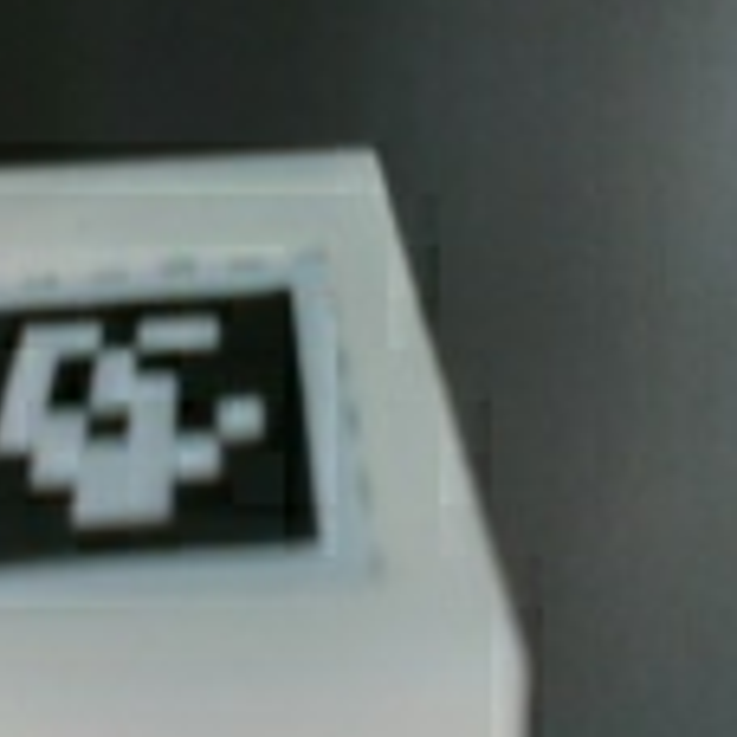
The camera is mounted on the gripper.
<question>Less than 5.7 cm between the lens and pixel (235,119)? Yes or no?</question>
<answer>no</answer>
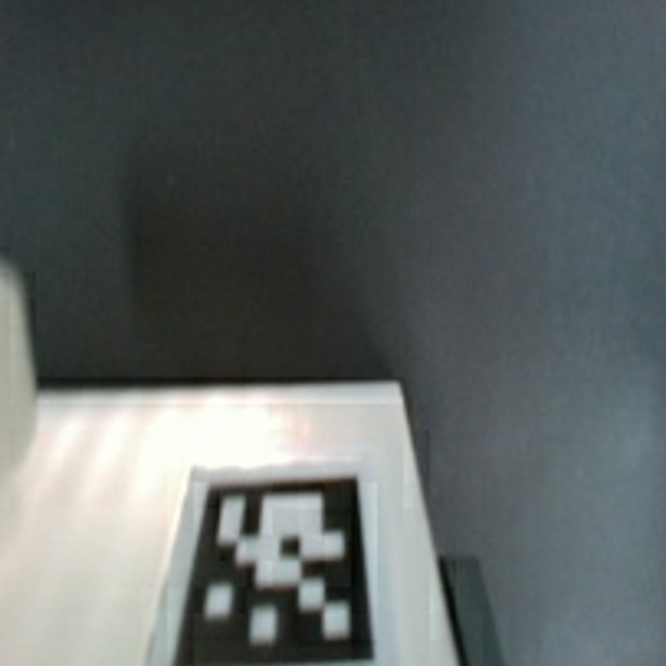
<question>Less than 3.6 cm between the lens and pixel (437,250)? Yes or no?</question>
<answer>no</answer>
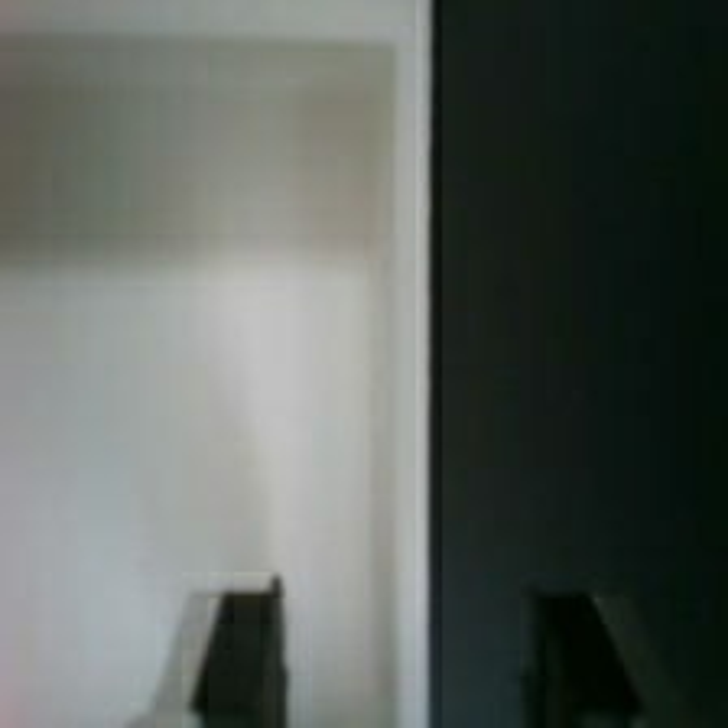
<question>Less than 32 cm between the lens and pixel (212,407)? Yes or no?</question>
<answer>yes</answer>
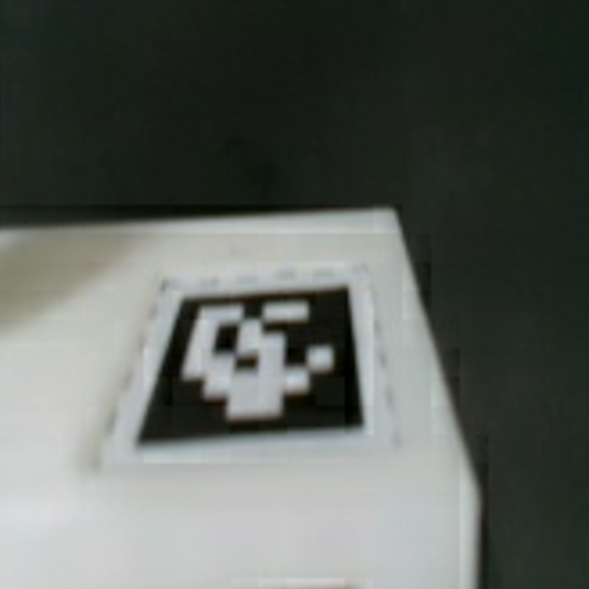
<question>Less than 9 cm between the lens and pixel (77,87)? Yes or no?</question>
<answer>no</answer>
